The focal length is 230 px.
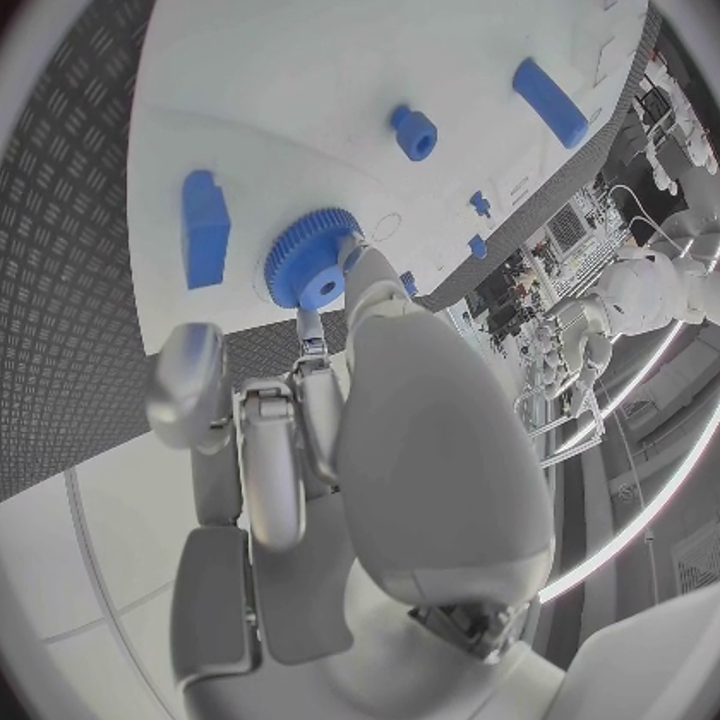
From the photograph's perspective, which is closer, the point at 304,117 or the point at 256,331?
the point at 304,117

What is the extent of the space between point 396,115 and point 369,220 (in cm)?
7.0

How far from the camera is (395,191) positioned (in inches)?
4.89

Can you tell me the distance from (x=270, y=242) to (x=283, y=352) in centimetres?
13.8

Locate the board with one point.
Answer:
[292,60]

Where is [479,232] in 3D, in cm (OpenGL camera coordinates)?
(15.9, 13.7, -26.8)

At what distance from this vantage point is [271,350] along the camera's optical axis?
0.21 meters

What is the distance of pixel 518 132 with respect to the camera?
0.12 m

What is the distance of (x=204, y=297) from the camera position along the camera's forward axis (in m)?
0.10

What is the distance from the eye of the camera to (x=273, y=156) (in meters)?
0.07

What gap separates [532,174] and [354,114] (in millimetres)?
253

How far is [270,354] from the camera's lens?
0.22 metres

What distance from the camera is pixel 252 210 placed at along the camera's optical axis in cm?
8.4

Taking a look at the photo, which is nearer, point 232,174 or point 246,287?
point 232,174

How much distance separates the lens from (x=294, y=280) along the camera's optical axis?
4.76 inches

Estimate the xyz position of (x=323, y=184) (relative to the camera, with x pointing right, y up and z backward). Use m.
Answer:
(-0.018, 0.066, -0.096)

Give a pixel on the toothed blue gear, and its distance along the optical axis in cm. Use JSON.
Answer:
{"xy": [309, 263], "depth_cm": 11.7}

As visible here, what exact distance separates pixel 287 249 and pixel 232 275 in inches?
1.20
